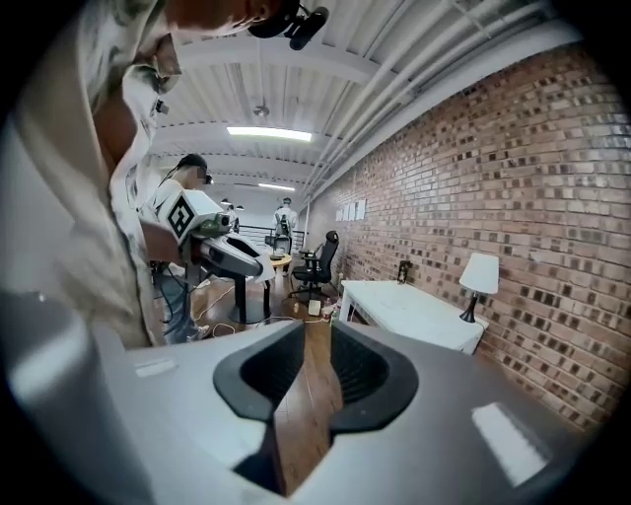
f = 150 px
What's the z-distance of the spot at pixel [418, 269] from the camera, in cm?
roughly 106.8 cm

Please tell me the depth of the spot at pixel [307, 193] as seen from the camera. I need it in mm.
roughly 5237 mm

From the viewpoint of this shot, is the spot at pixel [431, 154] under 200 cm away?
yes

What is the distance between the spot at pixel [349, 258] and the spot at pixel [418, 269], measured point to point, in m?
roughly 1.365 m

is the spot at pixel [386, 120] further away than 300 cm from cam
no

